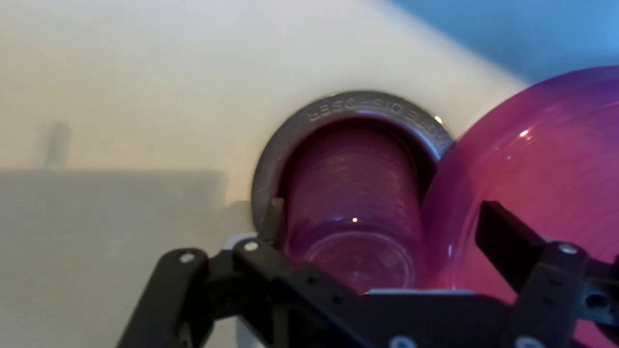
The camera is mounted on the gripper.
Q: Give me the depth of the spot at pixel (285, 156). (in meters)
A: 0.180m
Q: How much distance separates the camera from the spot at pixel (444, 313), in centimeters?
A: 8.9cm
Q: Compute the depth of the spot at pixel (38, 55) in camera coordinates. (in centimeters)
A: 16.7cm
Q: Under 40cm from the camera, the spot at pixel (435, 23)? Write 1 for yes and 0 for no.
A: 1
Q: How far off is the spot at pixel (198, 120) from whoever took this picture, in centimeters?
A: 17.5cm
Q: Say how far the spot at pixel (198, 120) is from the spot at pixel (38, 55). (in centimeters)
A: 7.9cm
